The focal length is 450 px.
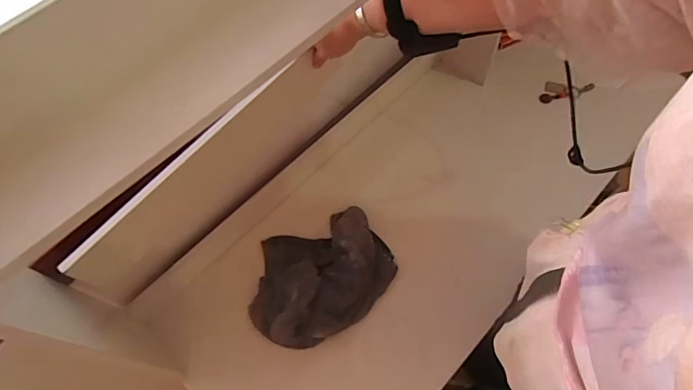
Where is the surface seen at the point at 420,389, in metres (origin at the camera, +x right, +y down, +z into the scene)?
(0.106, 0.278, 0.639)

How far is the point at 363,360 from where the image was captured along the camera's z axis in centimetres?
66.6

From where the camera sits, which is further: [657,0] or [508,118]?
[508,118]

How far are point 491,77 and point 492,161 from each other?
0.17 metres

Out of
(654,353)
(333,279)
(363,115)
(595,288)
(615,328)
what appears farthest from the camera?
(363,115)

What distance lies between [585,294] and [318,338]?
424 millimetres

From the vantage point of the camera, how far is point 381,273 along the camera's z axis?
0.69m

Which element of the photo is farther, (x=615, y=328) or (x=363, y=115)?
(x=363, y=115)

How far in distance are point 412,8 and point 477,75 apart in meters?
0.47

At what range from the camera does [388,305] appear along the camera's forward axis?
26.88 inches

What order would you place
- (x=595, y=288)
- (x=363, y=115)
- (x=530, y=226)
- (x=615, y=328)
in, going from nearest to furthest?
(x=615, y=328)
(x=595, y=288)
(x=530, y=226)
(x=363, y=115)

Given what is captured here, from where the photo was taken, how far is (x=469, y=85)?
0.88 m

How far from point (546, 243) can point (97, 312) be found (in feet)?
1.74

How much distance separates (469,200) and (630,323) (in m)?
0.54

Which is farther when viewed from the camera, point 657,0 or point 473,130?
point 473,130

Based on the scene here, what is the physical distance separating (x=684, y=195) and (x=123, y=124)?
432mm

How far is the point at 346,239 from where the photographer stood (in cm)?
70.8

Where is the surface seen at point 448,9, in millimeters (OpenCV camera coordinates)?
(99, -181, 436)

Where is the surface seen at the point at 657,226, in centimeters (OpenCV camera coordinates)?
(16.0, 1.6, 23.0)

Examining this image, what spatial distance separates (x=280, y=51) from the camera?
49.9 centimetres

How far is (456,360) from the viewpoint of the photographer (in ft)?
2.12

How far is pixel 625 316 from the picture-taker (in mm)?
266

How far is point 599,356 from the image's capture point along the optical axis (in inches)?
10.89
